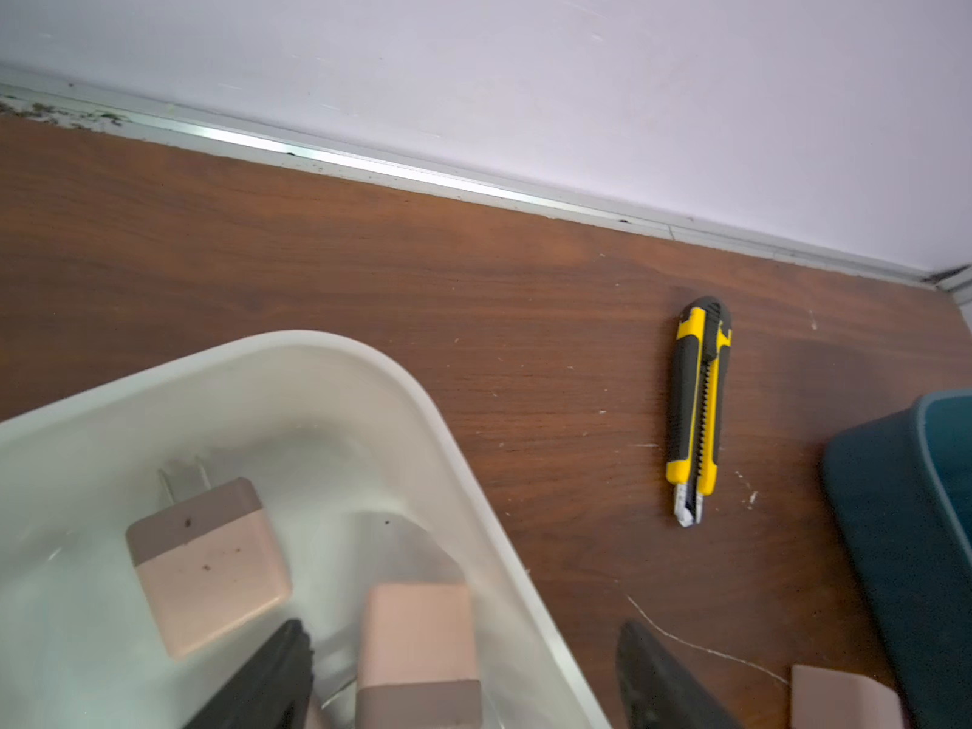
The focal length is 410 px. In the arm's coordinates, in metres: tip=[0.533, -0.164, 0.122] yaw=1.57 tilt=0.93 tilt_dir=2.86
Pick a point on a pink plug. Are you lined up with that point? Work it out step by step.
Pink plug: at (418, 650)
Going straight down, the gripper lands at: (394, 612)
Gap right in the picture ≈ 0.009 m
Gap up in the picture ≈ -0.012 m
Picture right, in the arm's axes = (cos(yaw), sin(yaw)) = (cos(1.57), sin(1.57)) = (0.001, 1.000)
Picture up, in the arm's axes = (-sin(yaw), cos(yaw)) = (-1.000, 0.001)
Move = gap right × picture right + gap up × picture up = 0.009 × (0.001, 1.000) + (-0.012) × (-1.000, 0.001) = (0.012, 0.009) m
Target = tip + move = (0.533, -0.164) + (0.012, 0.009) = (0.545, -0.155) m
Length of the move = √(0.012² + 0.009²) = 0.015 m
Lined up (within 0.02 m)? 0.015 < 0.02, so yes
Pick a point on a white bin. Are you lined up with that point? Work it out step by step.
White bin: at (427, 404)
Going straight down, the gripper lands at: (394, 612)
Gap right in the picture ≈ 0.000 m
Gap up in the picture ≈ 0.064 m
Picture right, in the arm's axes = (cos(yaw), sin(yaw)) = (cos(1.57), sin(1.57)) = (0.001, 1.000)
Picture up, in the arm's axes = (-sin(yaw), cos(yaw)) = (-1.000, 0.001)
Move = gap right × picture right + gap up × picture up = 0.000 × (0.001, 1.000) + 0.064 × (-1.000, 0.001) = (-0.064, 0.000) m
Target = tip + move = (0.533, -0.164) + (-0.064, 0.000) = (0.469, -0.164) m
Length of the move = √((-0.064)² + 0.000²) = 0.064 m
Lined up (within 0.02 m)? 0.064 ≥ 0.02, so no
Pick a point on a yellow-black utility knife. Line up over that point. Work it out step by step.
Yellow-black utility knife: at (697, 410)
Going straight down, the gripper lands at: (394, 612)
Gap right in the picture ≈ 0.196 m
Gap up in the picture ≈ 0.106 m
Picture right, in the arm's axes = (cos(yaw), sin(yaw)) = (cos(1.57), sin(1.57)) = (0.001, 1.000)
Picture up, in the arm's axes = (-sin(yaw), cos(yaw)) = (-1.000, 0.001)
Move = gap right × picture right + gap up × picture up = 0.196 × (0.001, 1.000) + 0.106 × (-1.000, 0.001) = (-0.106, 0.196) m
Target = tip + move = (0.533, -0.164) + (-0.106, 0.196) = (0.427, 0.032) m
Length of the move = √((-0.106)² + 0.196²) = 0.223 m
Lined up before moving (within 0.02 m)? 0.223 ≥ 0.02, so no
